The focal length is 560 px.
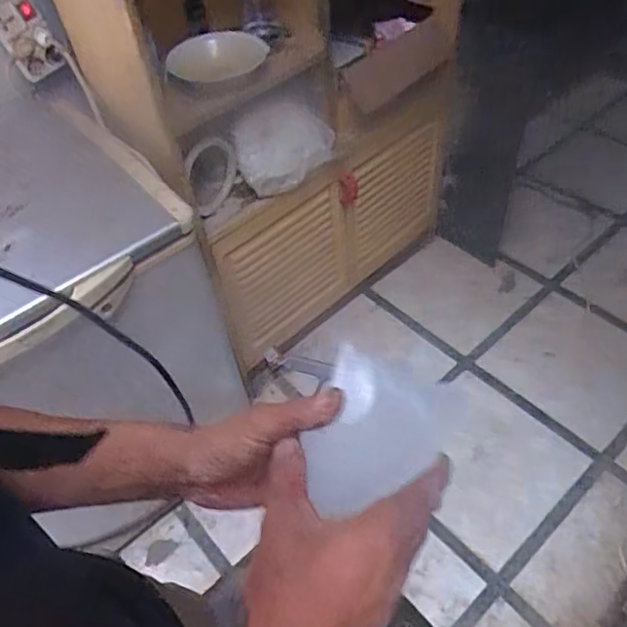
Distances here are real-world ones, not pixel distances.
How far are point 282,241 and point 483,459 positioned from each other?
2.480 feet

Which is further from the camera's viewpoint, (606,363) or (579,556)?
(606,363)

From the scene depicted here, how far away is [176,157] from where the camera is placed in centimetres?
106.9

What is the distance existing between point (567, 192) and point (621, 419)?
0.91 m

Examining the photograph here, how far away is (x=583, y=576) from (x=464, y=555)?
25.3 centimetres

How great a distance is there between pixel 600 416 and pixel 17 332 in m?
1.38

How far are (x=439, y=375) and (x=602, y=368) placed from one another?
0.45 meters

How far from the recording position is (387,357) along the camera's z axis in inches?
63.89

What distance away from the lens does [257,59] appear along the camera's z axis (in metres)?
1.15

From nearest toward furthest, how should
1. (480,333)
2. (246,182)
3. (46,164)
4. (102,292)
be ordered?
(102,292), (46,164), (246,182), (480,333)

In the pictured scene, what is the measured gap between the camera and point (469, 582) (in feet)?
4.08

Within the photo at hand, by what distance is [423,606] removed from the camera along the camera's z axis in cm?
122.8

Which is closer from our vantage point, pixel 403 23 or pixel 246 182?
pixel 246 182

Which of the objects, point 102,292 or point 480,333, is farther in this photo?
point 480,333

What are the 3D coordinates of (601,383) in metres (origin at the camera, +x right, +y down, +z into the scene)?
(0.785, 0.190, 1.528)

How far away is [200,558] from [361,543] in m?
1.16

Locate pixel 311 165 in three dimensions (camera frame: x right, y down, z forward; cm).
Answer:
(-0.6, -34.0, 128.4)

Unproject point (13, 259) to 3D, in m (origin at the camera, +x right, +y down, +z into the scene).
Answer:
(-0.476, -0.086, 0.887)

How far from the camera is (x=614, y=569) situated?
1.23 meters

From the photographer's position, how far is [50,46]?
1154 millimetres

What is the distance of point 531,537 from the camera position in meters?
1.28

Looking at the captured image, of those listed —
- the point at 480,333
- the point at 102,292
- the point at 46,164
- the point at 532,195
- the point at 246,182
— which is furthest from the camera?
the point at 532,195

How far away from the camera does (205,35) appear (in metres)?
1.15
